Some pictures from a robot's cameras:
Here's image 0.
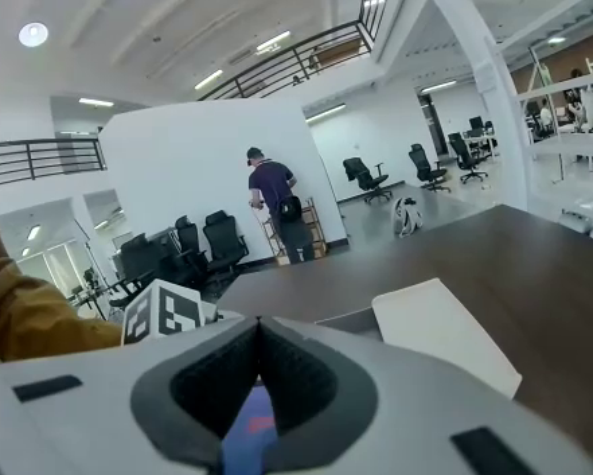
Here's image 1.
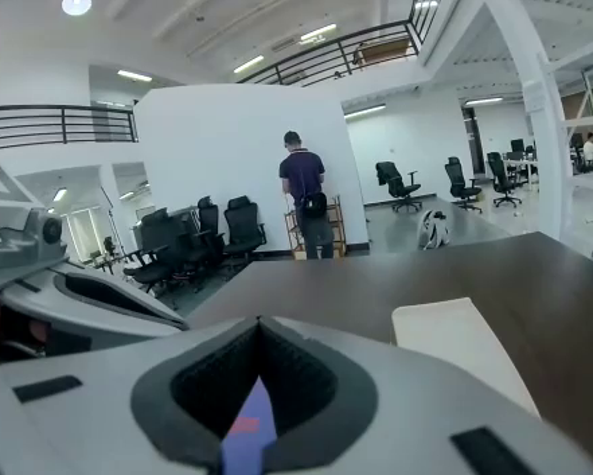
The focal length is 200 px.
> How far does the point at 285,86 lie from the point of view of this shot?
Seen from the camera, the point at 285,86 lies at a depth of 2.4 meters.
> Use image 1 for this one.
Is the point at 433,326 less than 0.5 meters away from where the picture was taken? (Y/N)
Y
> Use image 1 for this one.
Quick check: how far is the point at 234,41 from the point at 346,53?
The point at 346,53 lies at a distance from the point at 234,41 of about 4.2 meters.
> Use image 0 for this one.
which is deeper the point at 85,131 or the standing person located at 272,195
Given the point at 85,131 and the standing person located at 272,195, the farther one from the lens is the point at 85,131.
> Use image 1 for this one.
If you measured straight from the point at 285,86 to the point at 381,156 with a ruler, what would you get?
Measured point to point, the point at 285,86 and the point at 381,156 are 3.2 meters apart.
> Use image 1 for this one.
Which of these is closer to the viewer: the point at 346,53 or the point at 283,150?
Of the point at 346,53 and the point at 283,150, the camera is closer to the point at 283,150.
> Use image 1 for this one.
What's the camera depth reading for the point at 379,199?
The depth of the point at 379,199 is 5.1 meters.
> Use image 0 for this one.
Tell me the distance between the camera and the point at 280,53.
Looking through the camera, the point at 280,53 is about 3.3 meters away.
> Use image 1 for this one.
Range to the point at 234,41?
Relative to the camera, the point at 234,41 sits at a depth of 4.7 meters.
